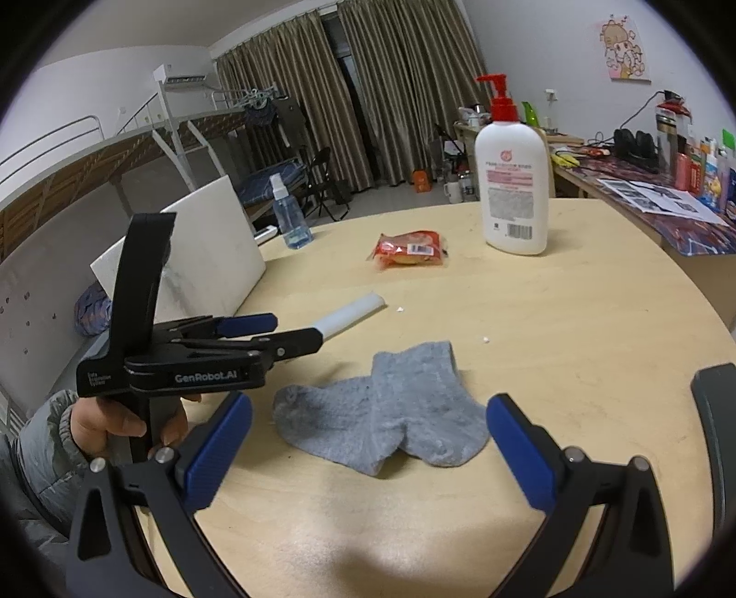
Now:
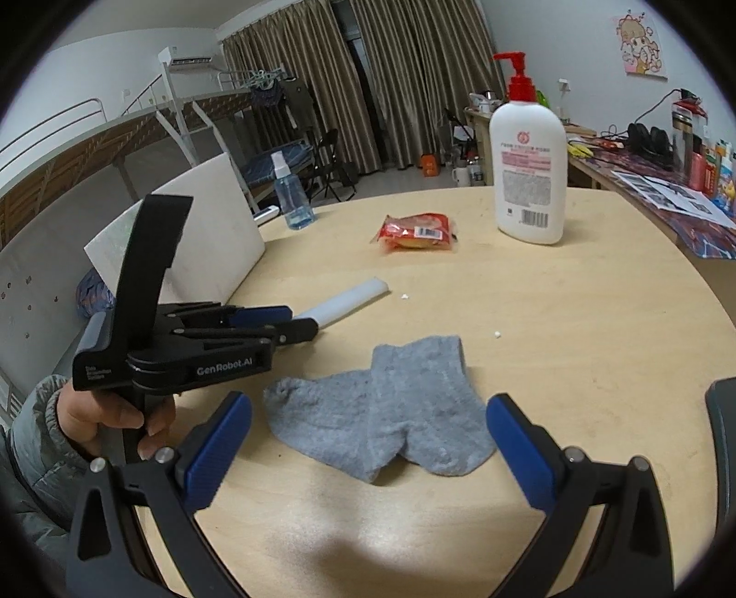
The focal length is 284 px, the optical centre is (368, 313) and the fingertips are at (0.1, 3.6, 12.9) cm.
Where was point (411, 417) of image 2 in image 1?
[409, 414]
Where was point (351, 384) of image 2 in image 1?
[354, 389]
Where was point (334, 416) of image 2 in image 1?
[339, 418]
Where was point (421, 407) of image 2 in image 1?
[417, 405]
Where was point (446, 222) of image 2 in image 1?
[437, 239]
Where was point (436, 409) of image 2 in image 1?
[431, 406]
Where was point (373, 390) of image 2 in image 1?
[374, 392]
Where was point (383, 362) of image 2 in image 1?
[382, 367]
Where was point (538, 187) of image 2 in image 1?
[522, 202]
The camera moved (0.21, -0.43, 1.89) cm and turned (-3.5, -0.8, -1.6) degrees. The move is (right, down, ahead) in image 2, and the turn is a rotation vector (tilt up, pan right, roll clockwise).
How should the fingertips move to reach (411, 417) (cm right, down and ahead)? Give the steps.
In image 1: (409, 414)
Lens distortion: small
With the camera's turn undone = (409, 414) rotated by (3.5, 0.8, 1.6) degrees = (410, 396)
Shift in y = 396 - 417 = -21 px
Pixels from centre = 396 - 313 = 83 px
Depth = (focal length · move down - pixels from centre · move ahead) / shift = (284 · (-0.43) - 83 · 1.89) / (-21) = (-122.12 - 156.87) / (-21) = -278.99 / (-21) = 13.3 cm
Right of the camera ≈ 2.2 cm
Down from the camera ≈ 5.2 cm
Offset = (right, down, depth) - fingertips = (2.2, 5.2, 13.3) - (0.1, 3.6, 12.9) = (2.1, 1.6, 0.4) cm
If I closed now, would that point be between the fingertips? maybe
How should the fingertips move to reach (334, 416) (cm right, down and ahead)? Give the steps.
In image 1: (339, 418)
Lens distortion: small
With the camera's turn undone = (339, 418) rotated by (3.5, 0.8, 1.6) degrees = (341, 398)
Shift in y = 398 - 416 = -18 px
Pixels from centre = 398 - 313 = 85 px
Depth = (focal length · move down - pixels from centre · move ahead) / shift = (284 · (-0.43) - 85 · 1.89) / (-18) = (-122.12 - 160.65) / (-18) = -282.77 / (-18) = 15.7 cm
Right of the camera ≈ -2.0 cm
Down from the camera ≈ 6.0 cm
Offset = (right, down, depth) - fingertips = (-2.0, 6.0, 15.7) - (0.1, 3.6, 12.9) = (-2.1, 2.4, 2.8) cm
If I closed now, would that point be between the fingertips? no
